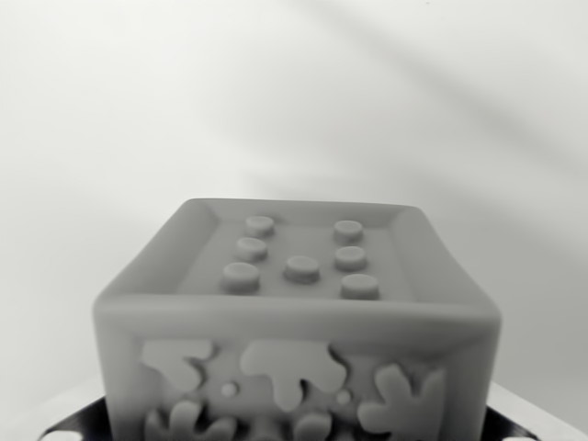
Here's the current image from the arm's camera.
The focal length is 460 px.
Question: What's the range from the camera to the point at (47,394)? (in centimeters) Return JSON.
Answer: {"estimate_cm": 18.1}

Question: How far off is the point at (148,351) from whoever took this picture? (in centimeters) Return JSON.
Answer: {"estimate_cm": 7.0}

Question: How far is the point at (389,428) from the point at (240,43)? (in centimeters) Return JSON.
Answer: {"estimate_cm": 11.9}

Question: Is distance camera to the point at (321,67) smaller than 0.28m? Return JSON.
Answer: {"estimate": true}

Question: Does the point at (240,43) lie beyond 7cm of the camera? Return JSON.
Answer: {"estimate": true}

